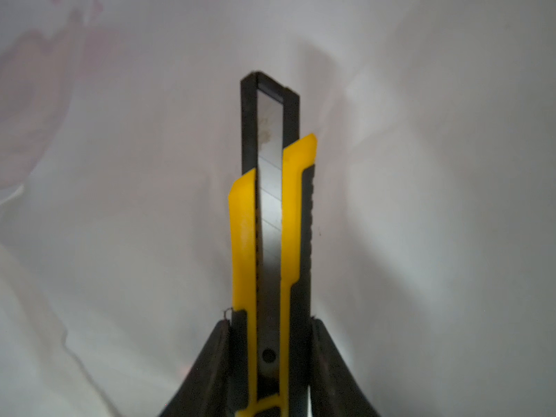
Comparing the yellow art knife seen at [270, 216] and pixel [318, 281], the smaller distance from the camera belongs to the yellow art knife seen at [270, 216].
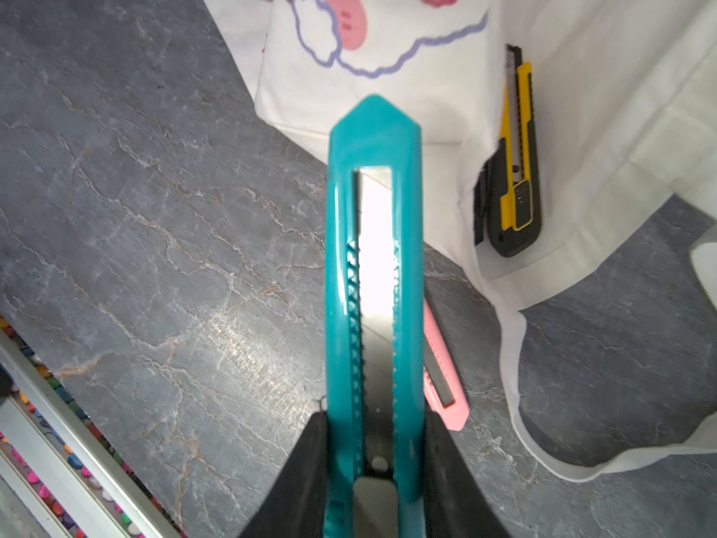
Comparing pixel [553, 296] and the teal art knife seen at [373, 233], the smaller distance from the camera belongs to the teal art knife seen at [373, 233].
